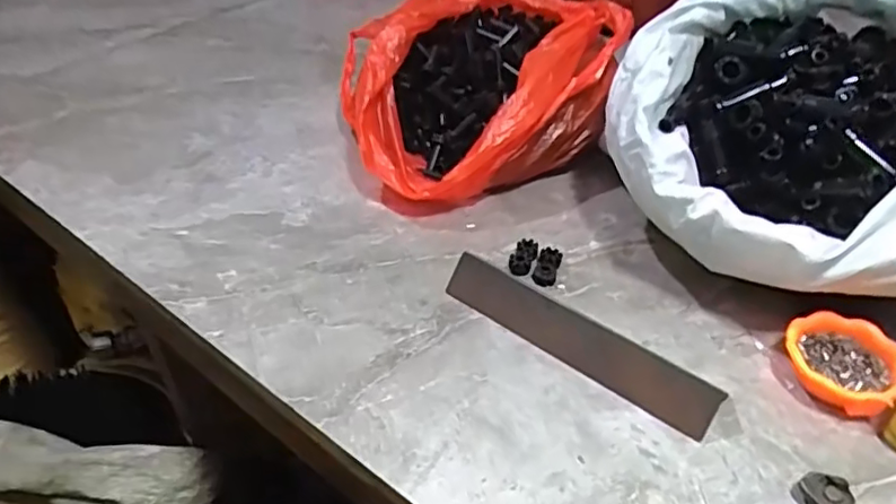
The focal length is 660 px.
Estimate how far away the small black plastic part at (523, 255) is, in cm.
54.8
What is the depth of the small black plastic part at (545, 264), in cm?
53.9
